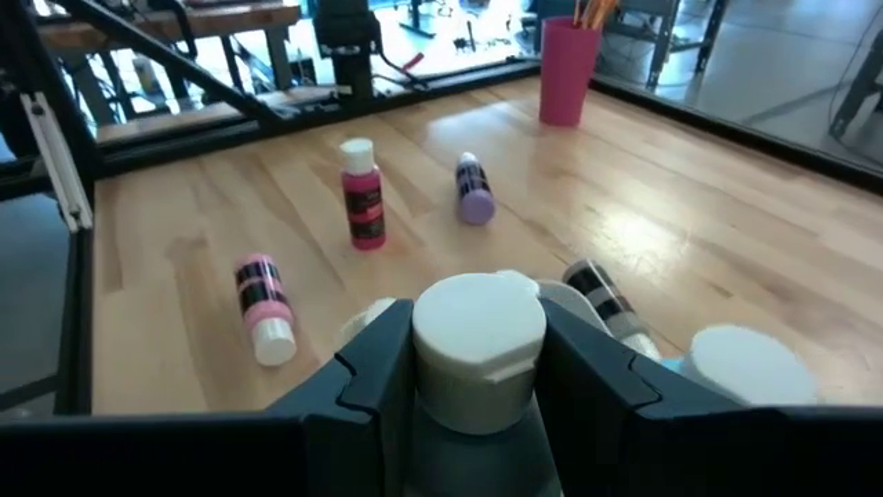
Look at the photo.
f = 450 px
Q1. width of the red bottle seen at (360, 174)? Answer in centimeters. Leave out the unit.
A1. 3.1

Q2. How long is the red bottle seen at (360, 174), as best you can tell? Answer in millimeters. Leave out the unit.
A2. 102

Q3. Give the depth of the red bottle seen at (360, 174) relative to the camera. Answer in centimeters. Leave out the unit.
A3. 37.5

